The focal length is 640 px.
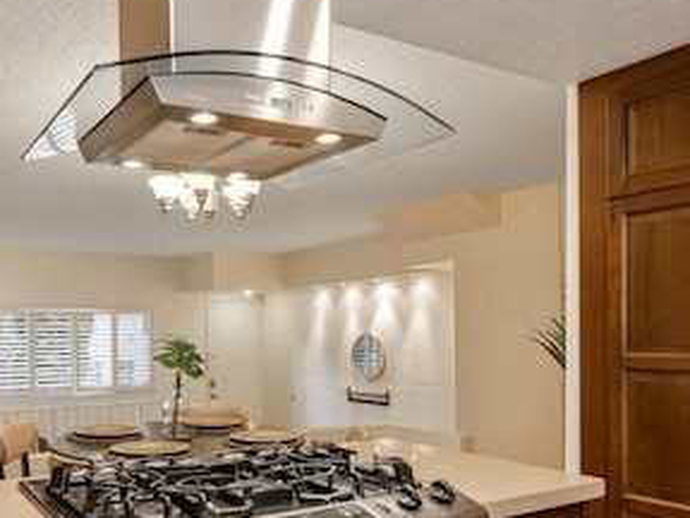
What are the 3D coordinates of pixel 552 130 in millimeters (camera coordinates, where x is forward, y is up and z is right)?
(3630, 622, 988)

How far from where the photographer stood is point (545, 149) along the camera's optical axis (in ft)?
13.1

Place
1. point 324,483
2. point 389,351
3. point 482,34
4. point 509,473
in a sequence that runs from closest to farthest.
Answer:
point 324,483 → point 509,473 → point 482,34 → point 389,351

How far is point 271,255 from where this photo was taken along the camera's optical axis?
25.7 feet

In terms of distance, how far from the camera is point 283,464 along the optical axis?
1.59 meters

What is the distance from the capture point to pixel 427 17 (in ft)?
6.49

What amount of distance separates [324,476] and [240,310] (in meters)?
6.98

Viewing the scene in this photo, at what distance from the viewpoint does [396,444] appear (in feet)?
6.98

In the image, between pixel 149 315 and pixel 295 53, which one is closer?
pixel 295 53

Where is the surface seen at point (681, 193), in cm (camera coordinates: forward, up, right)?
(233, 19, 102)

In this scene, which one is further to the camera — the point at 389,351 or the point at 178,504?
the point at 389,351

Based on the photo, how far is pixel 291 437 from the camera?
2.49 m

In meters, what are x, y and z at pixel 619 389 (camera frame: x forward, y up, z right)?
(2.43, -0.47, 0.91)

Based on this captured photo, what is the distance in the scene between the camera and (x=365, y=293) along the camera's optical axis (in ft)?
22.7

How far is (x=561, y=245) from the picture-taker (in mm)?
4811

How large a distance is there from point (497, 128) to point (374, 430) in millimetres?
2566

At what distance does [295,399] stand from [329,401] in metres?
0.68

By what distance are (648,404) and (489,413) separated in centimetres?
287

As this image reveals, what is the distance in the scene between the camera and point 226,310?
8216 millimetres

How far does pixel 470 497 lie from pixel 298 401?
638 centimetres

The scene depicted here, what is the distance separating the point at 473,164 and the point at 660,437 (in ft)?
7.28

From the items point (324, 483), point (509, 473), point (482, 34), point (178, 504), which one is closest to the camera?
point (178, 504)

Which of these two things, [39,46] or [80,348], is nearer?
[39,46]
